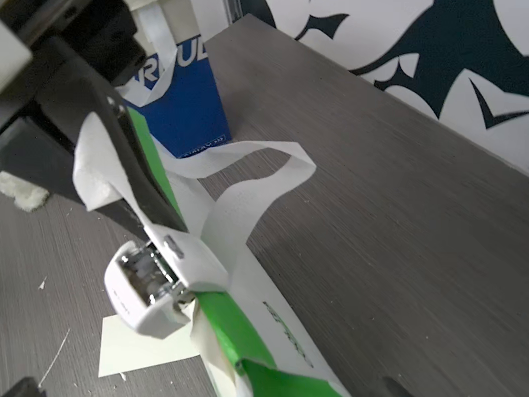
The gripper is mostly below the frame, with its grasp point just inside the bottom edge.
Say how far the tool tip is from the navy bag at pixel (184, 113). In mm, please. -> 429 mm
